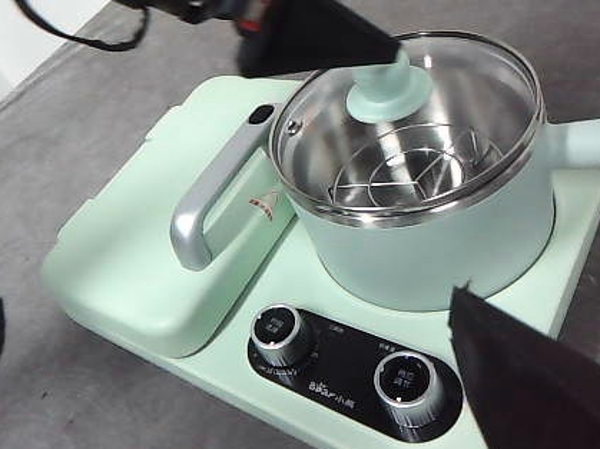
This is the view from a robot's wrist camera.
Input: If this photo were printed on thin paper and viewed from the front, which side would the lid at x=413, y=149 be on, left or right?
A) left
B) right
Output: B)
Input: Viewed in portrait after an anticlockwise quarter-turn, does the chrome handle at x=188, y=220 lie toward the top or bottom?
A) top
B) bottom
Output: B)
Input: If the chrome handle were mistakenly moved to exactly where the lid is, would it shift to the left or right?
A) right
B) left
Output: A)
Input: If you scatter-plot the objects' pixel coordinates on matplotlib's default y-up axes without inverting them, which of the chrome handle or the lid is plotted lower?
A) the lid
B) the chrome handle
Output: A)
